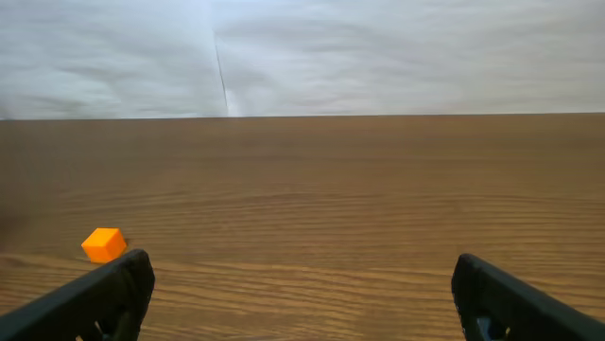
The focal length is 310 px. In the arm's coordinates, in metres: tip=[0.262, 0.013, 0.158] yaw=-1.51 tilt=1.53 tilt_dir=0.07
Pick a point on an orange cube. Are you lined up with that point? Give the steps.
Orange cube: at (104, 243)
Spot straight below the gripper: below the picture
Gap right in the picture: about -0.218 m
Gap up in the picture: about 0.165 m
Picture right, in the arm's axes = (cos(yaw), sin(yaw)) = (cos(-1.51), sin(-1.51)) = (0.061, -0.998)
Picture up, in the arm's axes = (-sin(yaw), cos(yaw)) = (0.998, 0.061)
Move = gap right * picture right + gap up * picture up = -0.218 * (0.061, -0.998) + 0.165 * (0.998, 0.061) = (0.151, 0.228) m
Target = tip + move = (0.262, 0.013) + (0.151, 0.228) = (0.413, 0.241) m
Distance to move = sqrt(0.151^2 + 0.228^2) = 0.273 m
Lined up (within 0.02 m)? 0.273 >= 0.02, so no
